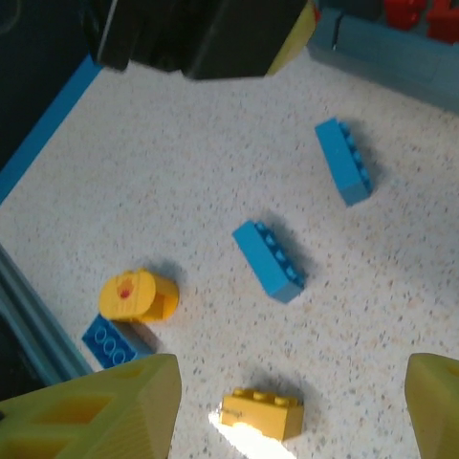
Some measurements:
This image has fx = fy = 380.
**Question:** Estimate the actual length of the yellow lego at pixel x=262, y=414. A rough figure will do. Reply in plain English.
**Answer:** Judging from the image, the yellow lego at pixel x=262, y=414 is about 0.06 m long.

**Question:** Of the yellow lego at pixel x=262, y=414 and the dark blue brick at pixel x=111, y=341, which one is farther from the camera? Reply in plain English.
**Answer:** Of the two, the dark blue brick at pixel x=111, y=341 and the yellow lego at pixel x=262, y=414, the farther is the dark blue brick.

